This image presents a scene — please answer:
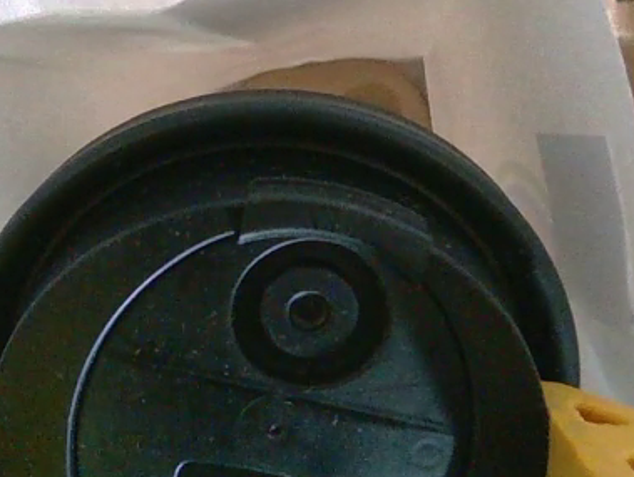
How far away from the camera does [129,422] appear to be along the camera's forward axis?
78 mm

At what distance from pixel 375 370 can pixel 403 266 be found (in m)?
0.01

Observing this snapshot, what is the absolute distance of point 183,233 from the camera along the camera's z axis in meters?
0.07

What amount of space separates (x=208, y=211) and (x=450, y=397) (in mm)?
37

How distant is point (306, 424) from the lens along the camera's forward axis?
0.264ft

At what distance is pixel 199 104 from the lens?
8.2cm

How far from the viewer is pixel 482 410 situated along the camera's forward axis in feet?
0.27

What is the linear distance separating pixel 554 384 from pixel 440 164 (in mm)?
35

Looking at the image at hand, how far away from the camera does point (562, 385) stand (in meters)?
0.09

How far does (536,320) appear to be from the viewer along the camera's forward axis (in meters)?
0.09

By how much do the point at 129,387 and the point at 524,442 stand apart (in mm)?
48

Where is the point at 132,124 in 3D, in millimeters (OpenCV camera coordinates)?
(-24, -15, 83)

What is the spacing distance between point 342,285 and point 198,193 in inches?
0.78

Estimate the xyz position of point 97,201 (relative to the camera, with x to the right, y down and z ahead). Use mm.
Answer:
(-29, -5, 84)

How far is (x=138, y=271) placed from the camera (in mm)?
74

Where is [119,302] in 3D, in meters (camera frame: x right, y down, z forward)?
(-0.023, 0.007, 0.074)

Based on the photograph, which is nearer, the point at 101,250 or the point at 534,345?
the point at 101,250

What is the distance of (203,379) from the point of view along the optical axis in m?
0.08

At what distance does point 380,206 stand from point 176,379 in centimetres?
3.1
